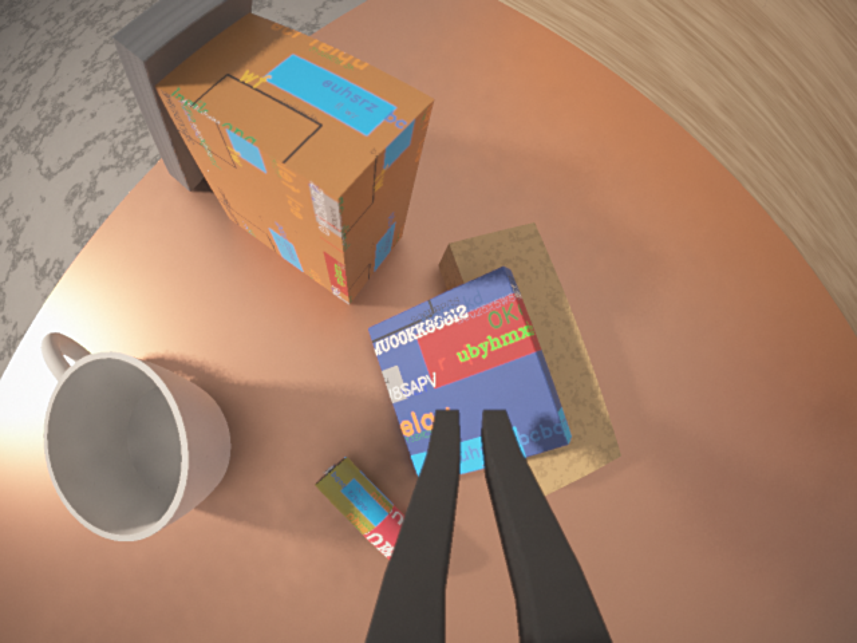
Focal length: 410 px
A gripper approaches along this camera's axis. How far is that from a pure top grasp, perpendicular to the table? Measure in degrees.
16°
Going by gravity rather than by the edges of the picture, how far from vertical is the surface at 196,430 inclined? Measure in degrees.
1°
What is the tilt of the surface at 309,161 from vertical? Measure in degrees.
90°
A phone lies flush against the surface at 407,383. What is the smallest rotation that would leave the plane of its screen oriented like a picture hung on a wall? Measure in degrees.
53°
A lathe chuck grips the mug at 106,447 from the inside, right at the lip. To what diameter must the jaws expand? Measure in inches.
3 in
